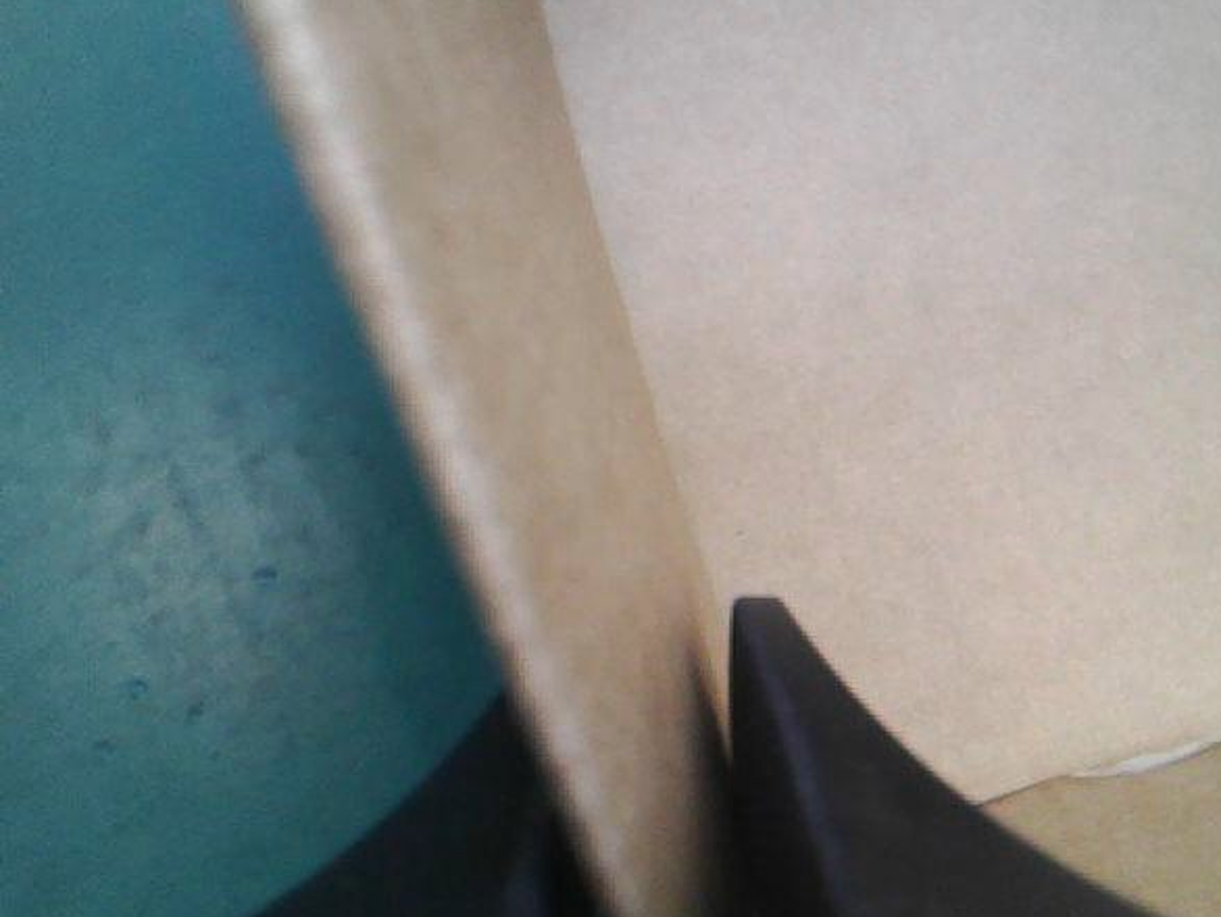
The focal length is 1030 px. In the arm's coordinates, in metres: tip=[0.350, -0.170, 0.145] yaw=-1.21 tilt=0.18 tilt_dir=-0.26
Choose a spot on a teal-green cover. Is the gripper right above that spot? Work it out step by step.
Teal-green cover: at (188, 480)
Where the gripper would land: (632, 524)
Gap right in the picture: about -0.072 m
Gap up in the picture: about 0.010 m
Picture right, in the arm's axes = (cos(yaw), sin(yaw)) = (cos(-1.21), sin(-1.21)) = (0.353, -0.936)
Picture up, in the arm's axes = (-sin(yaw), cos(yaw)) = (0.936, 0.353)
Move = gap right * picture right + gap up * picture up = -0.072 * (0.353, -0.936) + 0.010 * (0.936, 0.353) = (-0.016, 0.071) m
New position = tip + move = (0.350, -0.170) + (-0.016, 0.071) = (0.334, -0.099) m
Distance to move = sqrt((-0.016)^2 + 0.071^2) = 0.073 m
Lined up (within 0.02 m)? 0.073 >= 0.02, so no
